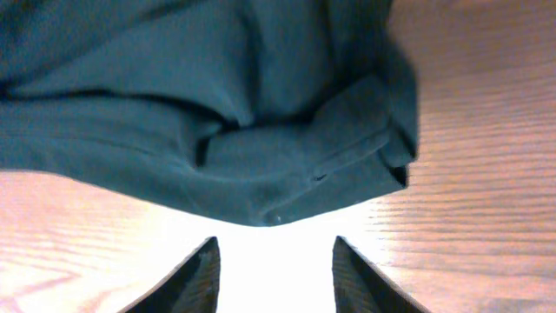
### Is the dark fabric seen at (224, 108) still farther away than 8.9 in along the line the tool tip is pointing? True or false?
false

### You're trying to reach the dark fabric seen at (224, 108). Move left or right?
left

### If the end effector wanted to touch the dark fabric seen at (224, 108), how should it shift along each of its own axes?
left 1.3 in, then up 0.9 in, then forward 4.3 in

